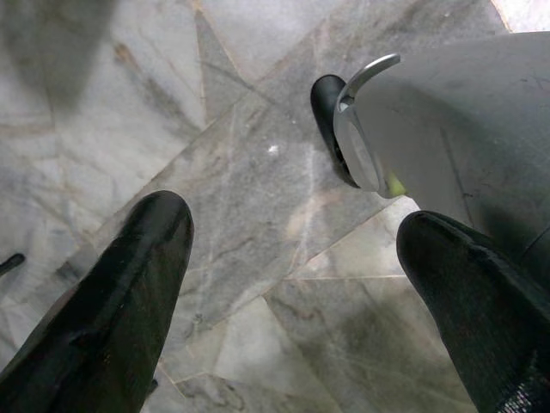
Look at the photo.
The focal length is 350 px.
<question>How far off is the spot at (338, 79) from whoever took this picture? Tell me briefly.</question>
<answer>The depth is 54.5 cm.</answer>
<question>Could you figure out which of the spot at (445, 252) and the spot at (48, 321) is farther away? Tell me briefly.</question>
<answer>The spot at (445, 252), I'd say.</answer>
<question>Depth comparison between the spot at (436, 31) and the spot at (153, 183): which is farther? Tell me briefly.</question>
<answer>The spot at (153, 183) sits farther back.</answer>
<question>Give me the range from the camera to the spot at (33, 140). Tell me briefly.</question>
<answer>Looks like 64.4 cm.</answer>
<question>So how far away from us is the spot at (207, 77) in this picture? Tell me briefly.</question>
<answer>About 57.0 cm from the camera.</answer>
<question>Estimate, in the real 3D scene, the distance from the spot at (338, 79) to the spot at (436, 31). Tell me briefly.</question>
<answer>About 15.9 cm, straight-line.</answer>
